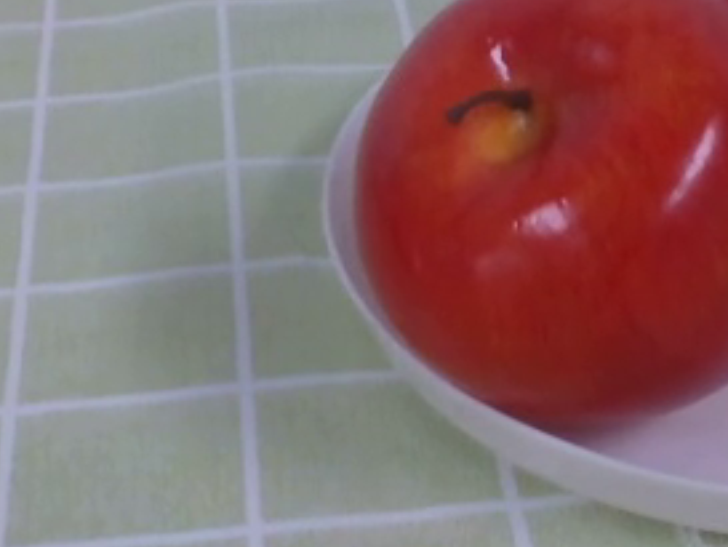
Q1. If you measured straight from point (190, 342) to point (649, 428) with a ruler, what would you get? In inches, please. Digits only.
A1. 3.9

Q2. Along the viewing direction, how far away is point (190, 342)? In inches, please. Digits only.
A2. 13.5

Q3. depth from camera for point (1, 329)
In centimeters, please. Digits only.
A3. 34.9

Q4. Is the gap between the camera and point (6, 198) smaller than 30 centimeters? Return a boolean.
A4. false

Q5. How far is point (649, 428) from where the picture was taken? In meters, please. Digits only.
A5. 0.311

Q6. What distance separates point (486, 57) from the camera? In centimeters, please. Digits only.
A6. 28.0

